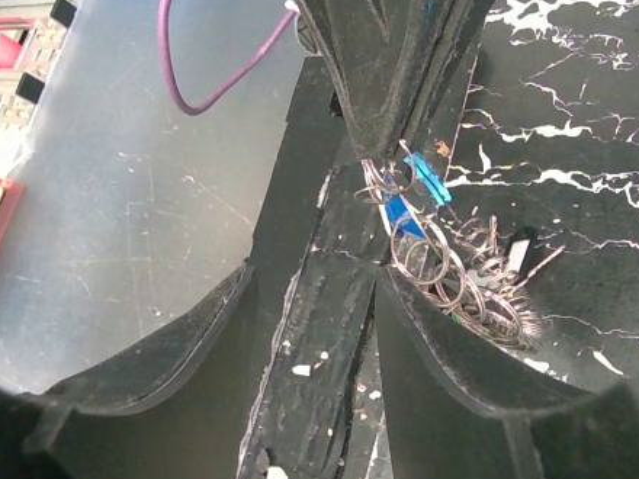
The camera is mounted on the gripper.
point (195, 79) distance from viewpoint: 57.0 centimetres.
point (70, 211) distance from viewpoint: 60.4 centimetres.
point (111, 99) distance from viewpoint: 62.6 centimetres.
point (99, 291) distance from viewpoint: 54.9 centimetres.
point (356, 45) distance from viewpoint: 16.2 centimetres.
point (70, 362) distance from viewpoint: 54.1 centimetres.
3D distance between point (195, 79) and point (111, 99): 12.0 centimetres.
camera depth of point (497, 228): 38.7 centimetres.
